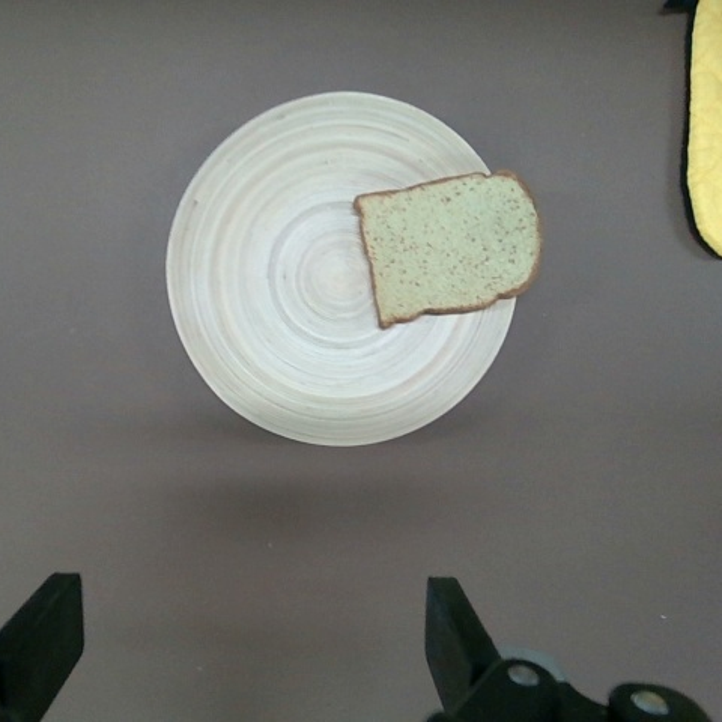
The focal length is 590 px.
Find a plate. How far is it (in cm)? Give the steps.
Location: (289, 288)
Edges: (299, 99), (371, 444)
Size in pixels = √((371 − 299)² + (444 − 99)²) = 352 px
Actual size ≈ 30.9 cm
Depth = focal length × actual size / size in pixels = 590 × 30.9 / 352 = 51.8 cm
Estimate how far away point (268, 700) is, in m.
0.575
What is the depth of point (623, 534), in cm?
54.2
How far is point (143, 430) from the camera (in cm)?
54.9
